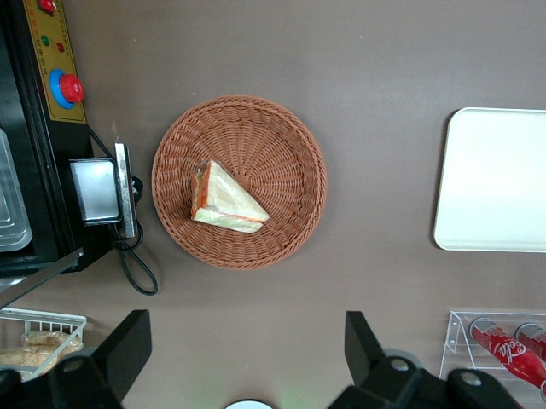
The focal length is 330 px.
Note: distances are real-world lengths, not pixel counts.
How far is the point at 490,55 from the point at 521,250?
14.56 inches

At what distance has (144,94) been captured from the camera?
57.0 centimetres

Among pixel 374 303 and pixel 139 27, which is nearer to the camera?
pixel 139 27

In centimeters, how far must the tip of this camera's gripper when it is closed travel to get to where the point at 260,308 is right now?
51.7

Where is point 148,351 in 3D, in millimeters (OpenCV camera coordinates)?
(-56, 64, 147)

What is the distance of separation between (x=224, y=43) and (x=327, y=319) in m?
0.550

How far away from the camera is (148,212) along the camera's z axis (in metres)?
0.614

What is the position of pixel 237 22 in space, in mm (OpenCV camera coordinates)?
(-63, -313, 551)

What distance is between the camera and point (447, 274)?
2.141 ft

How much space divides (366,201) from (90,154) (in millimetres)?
504

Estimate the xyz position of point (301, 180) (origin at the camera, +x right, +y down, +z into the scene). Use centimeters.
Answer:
(4.7, -5.1, 59.1)

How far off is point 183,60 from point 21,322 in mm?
598

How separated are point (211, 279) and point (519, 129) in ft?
2.084

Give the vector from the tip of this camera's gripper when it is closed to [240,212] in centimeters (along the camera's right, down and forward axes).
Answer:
(-4.4, -4.7, 36.5)

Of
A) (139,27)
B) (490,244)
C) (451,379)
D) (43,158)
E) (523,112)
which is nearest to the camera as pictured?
(451,379)

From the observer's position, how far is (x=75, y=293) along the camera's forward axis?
2.113 feet

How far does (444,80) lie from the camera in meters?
0.577

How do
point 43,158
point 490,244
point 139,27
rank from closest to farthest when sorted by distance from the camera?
1. point 43,158
2. point 139,27
3. point 490,244

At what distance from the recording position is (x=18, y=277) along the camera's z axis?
49.6 centimetres

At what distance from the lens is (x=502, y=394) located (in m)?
0.090

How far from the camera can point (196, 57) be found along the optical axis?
560 millimetres

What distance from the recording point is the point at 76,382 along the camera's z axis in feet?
0.314

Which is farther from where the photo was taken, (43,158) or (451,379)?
(43,158)

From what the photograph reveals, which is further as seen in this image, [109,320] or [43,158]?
[109,320]

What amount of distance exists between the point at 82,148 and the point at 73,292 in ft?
0.950

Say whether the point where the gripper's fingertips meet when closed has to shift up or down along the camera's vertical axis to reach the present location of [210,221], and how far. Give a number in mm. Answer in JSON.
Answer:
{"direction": "up", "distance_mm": 32}

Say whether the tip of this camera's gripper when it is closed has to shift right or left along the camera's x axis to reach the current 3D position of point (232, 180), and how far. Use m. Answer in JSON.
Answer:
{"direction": "left", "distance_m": 0.060}
